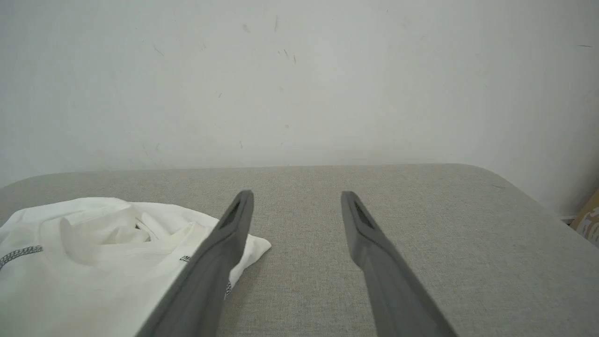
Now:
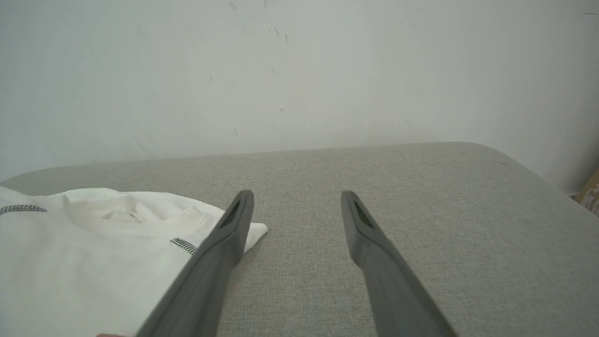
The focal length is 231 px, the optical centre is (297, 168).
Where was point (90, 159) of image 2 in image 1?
[96, 166]
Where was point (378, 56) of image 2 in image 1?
[381, 79]
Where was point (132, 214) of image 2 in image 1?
[138, 225]
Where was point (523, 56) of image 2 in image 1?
[521, 83]
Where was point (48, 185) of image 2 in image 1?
[57, 191]
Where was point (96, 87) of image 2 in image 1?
[108, 97]
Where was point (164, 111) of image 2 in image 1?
[173, 123]
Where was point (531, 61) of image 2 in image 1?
[529, 88]
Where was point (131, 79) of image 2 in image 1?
[143, 92]
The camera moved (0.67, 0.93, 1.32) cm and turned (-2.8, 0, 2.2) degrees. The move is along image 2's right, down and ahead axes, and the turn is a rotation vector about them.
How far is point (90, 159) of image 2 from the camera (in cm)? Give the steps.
Match in image 1: (96, 166)
Lens distortion: too large to triangulate
Depth by eye ≈ 63.6 cm
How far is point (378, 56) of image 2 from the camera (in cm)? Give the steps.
Match in image 1: (381, 79)
Lens distortion: small
With the camera's turn undone = (381, 79) rotated by (2.8, 0, -2.2) degrees = (379, 63)
Disparity in y = 63 − 56 = 7 px, too small to triangulate
Depth by eye ≈ 49.5 cm
